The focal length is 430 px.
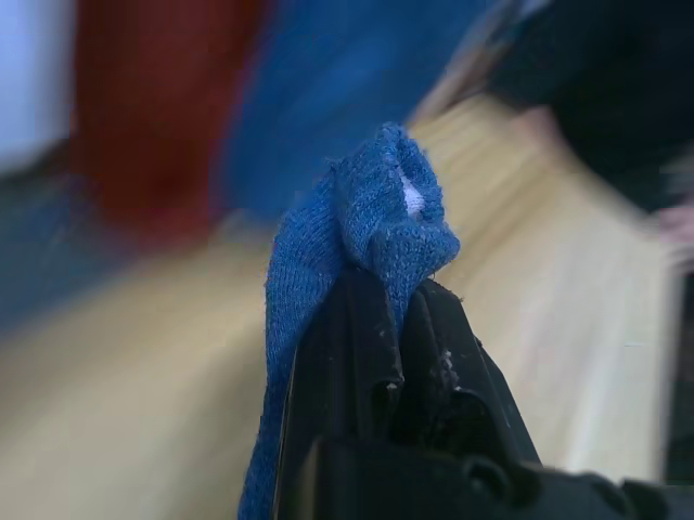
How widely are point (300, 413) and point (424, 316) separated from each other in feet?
0.087

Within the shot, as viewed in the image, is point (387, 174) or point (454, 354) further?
point (387, 174)

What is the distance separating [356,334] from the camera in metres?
0.064

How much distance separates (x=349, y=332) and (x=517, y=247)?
1.057 feet

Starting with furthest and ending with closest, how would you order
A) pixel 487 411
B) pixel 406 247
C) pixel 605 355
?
pixel 605 355
pixel 406 247
pixel 487 411

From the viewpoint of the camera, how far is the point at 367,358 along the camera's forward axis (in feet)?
0.197

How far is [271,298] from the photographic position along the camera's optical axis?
0.090m

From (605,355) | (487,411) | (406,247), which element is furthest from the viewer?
(605,355)

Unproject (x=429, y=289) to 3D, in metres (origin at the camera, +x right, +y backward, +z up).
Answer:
(0.016, -0.082, -0.006)

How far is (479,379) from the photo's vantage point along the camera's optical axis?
6.2cm

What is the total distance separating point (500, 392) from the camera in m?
0.065

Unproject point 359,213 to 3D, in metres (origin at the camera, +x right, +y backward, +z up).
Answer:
(0.003, -0.087, 0.009)

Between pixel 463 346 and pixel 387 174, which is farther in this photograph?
pixel 387 174

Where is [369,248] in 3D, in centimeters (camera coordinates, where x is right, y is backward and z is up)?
(0.5, -8.4, 0.2)

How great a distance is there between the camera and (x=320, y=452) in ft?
0.157

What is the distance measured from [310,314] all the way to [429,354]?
0.085 feet

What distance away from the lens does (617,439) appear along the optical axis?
9.38 inches

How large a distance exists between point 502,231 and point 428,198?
0.291 metres

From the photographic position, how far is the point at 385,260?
0.268 feet

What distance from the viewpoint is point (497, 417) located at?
5.8cm

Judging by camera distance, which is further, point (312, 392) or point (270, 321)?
point (270, 321)

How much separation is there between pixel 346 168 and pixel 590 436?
22.8 centimetres

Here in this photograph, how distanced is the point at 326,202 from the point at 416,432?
0.054m
